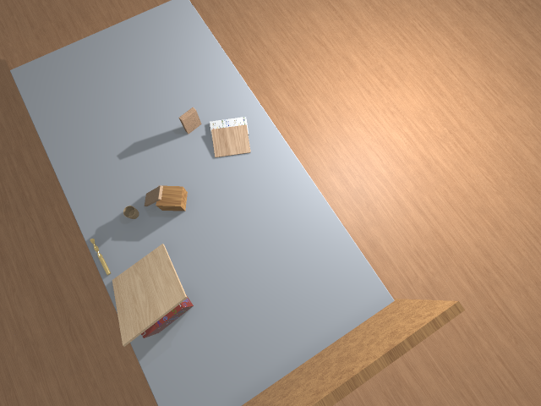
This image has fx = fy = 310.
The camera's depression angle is 74°.
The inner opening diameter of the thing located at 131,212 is 1.4 inches.
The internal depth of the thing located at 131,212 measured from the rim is 1.3 inches.
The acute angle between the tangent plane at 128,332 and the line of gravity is 52°.
